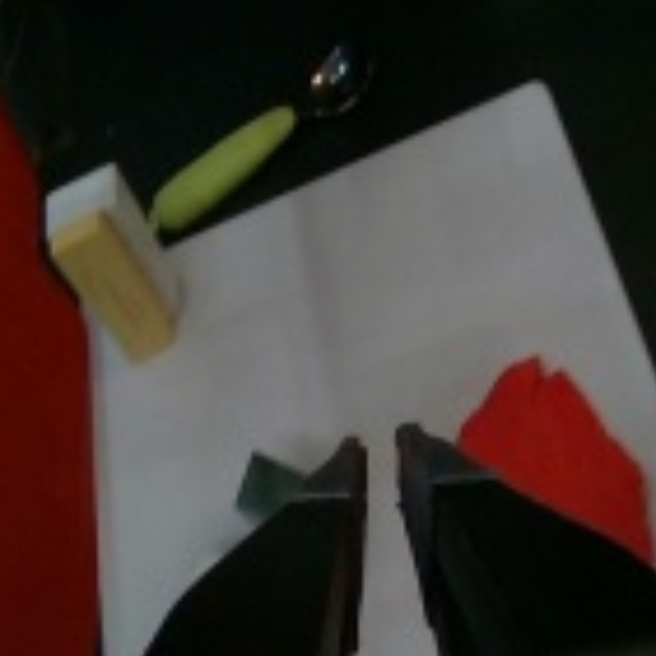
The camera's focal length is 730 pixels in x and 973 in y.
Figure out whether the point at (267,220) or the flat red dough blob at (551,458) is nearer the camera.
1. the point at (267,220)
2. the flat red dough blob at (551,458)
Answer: 2.
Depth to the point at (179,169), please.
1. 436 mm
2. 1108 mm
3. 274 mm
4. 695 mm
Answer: 1.
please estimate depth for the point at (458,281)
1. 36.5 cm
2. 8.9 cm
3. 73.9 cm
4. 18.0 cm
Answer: 1.
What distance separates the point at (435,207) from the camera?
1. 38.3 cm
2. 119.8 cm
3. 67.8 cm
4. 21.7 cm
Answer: 1.
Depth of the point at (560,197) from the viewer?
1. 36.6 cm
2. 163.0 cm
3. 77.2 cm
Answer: 1.
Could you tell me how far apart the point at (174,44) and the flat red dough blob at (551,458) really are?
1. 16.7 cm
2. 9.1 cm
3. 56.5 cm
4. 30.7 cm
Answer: 4.
